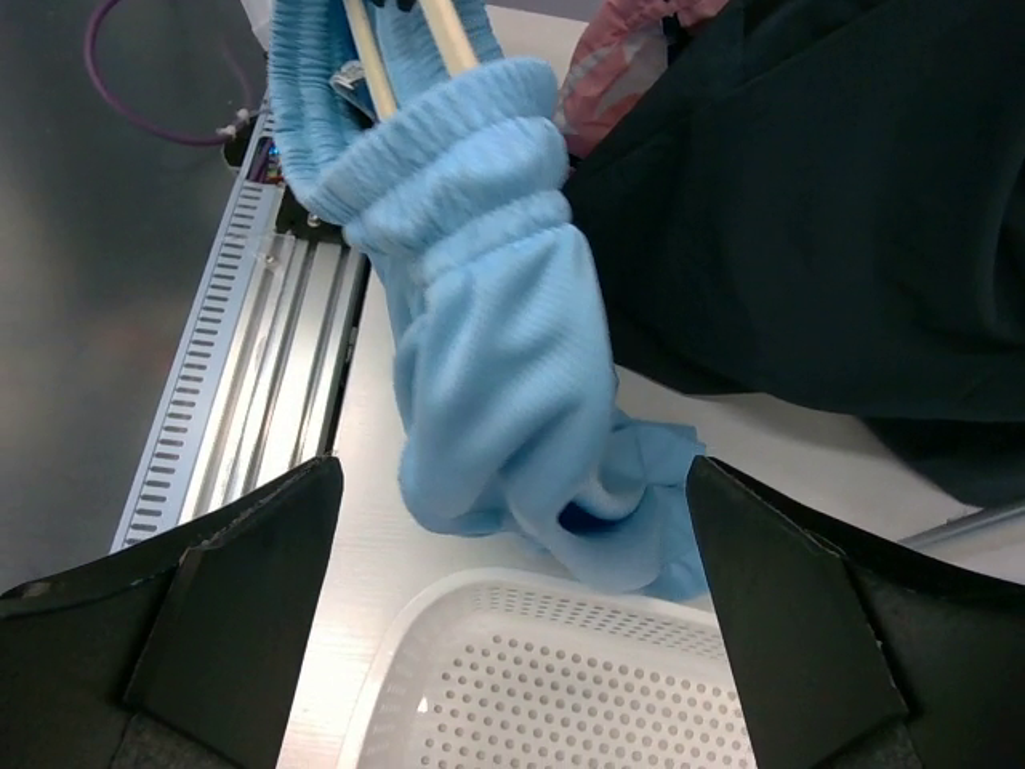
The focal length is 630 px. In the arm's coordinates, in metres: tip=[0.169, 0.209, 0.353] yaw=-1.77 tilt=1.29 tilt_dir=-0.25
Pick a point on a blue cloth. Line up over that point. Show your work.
Blue cloth: pixel (521, 444)
Where the gripper would land: (481, 534)
Gap right in the image ~ 0.004 m
Gap up in the image ~ 0.011 m
Image right, in the arm's axes = (cos(yaw), sin(yaw)) = (cos(-1.77), sin(-1.77)) = (-0.198, -0.980)
Image up, in the arm's axes = (-sin(yaw), cos(yaw)) = (0.980, -0.198)
Move = gap right * image right + gap up * image up = 0.004 * (-0.198, -0.980) + 0.011 * (0.980, -0.198) = (0.010, -0.006) m
Goal = tip + move = (0.169, 0.209) + (0.010, -0.006) = (0.179, 0.203) m
Distance to move = sqrt(0.010**2 + (-0.006)**2) = 0.012 m
Lined up already (within 0.02 m)? 0.012 < 0.02, so yes
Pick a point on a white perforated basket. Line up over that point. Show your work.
White perforated basket: pixel (506, 668)
Where the gripper would land: (481, 534)
Gap right in the image ~ 0.045 m
Gap up in the image ~ -0.042 m
Image right, in the arm's axes = (cos(yaw), sin(yaw)) = (cos(-1.77), sin(-1.77)) = (-0.198, -0.980)
Image up, in the arm's axes = (-sin(yaw), cos(yaw)) = (0.980, -0.198)
Move = gap right * image right + gap up * image up = 0.045 * (-0.198, -0.980) + (-0.042) * (0.980, -0.198) = (-0.050, -0.036) m
Goal = tip + move = (0.169, 0.209) + (-0.050, -0.036) = (0.119, 0.173) m
Distance to move = sqrt((-0.050)**2 + (-0.036)**2) = 0.062 m
Lined up already (within 0.02 m)? 0.062 >= 0.02, so no
